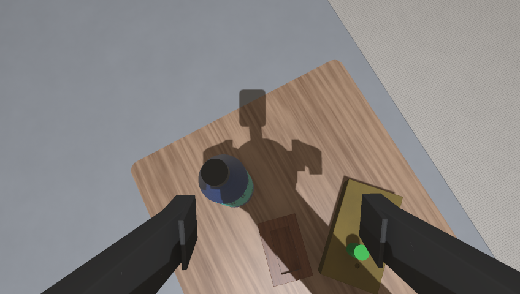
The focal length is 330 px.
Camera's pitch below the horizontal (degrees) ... 77
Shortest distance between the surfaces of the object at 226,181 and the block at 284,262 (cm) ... 3.6
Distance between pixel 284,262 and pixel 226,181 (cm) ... 18.7
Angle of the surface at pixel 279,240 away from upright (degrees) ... 90
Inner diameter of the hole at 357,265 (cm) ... 0.7
